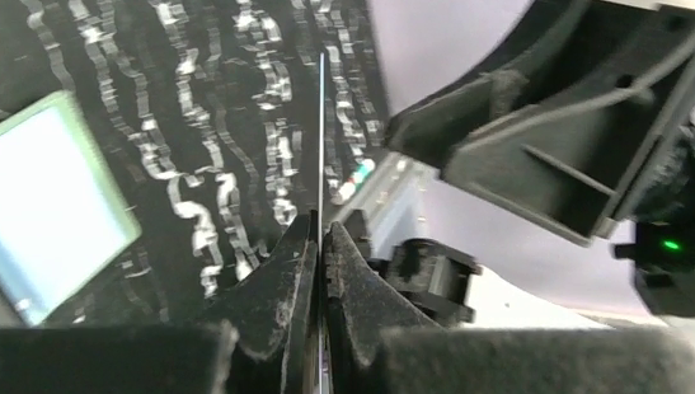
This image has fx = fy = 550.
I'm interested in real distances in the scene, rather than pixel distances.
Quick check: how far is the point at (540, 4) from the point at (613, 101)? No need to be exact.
About 7 cm apart.
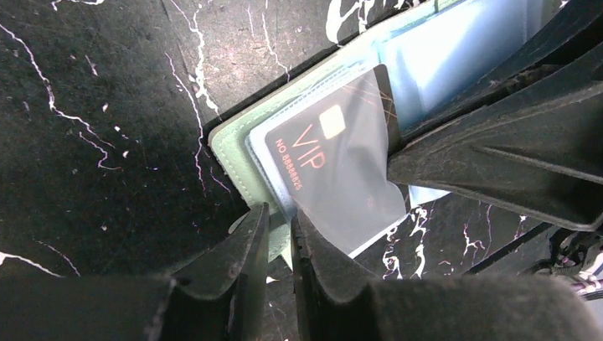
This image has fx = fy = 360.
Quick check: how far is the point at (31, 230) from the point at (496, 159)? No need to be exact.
About 17 cm apart.
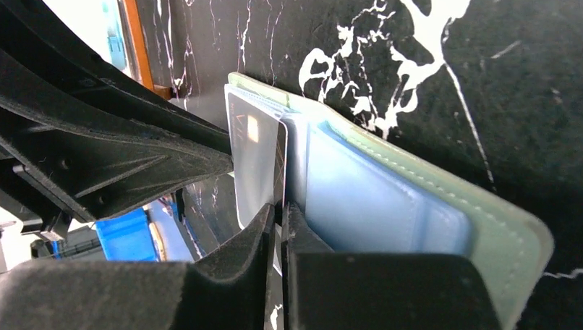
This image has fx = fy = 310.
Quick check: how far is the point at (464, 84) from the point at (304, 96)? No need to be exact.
About 7 cm apart.
